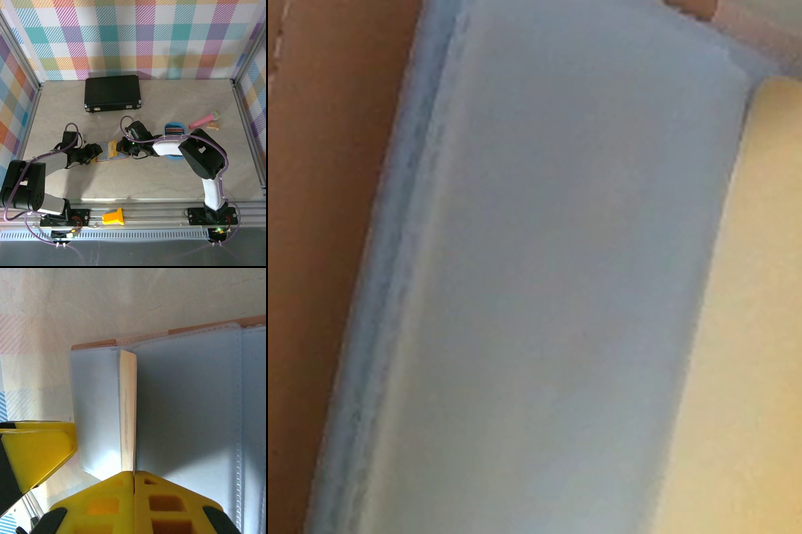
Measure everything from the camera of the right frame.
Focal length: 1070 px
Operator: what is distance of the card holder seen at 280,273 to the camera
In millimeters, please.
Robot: 86 mm
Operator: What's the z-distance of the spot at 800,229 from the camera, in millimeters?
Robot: 121 mm
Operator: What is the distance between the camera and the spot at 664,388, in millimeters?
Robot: 115 mm
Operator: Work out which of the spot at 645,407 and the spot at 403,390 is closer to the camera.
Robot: the spot at 403,390
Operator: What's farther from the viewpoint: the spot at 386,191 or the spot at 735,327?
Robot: the spot at 735,327
